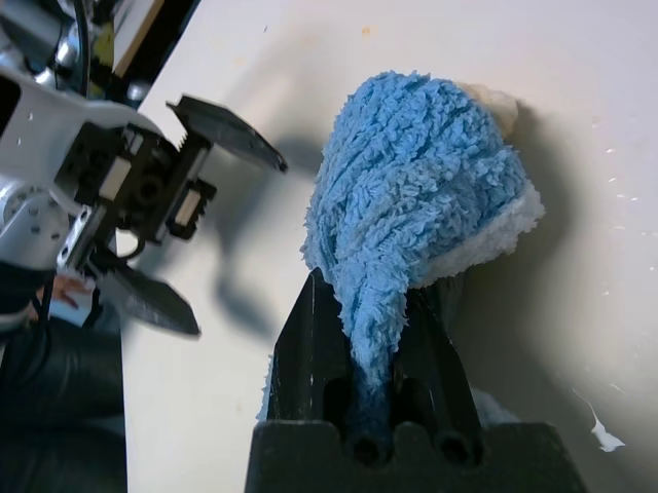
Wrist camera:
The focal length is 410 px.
[request] In the actual world, the spot at (x=288, y=285) is how far from the spot at (x=432, y=384)? A rough figure will do.
[reply] about 127 mm
[request] From the camera, how far is the spot at (x=136, y=412)? A rough figure will do.
[reply] about 256 mm
[request] Report the depth difference of the spot at (x=622, y=210) with respect to the spot at (x=432, y=384). A rough figure will do.
[reply] about 30 mm
[request] Would you say the spot at (x=455, y=310) is behind the spot at (x=288, y=285), depth-wise, from the camera's view?
[reply] nope
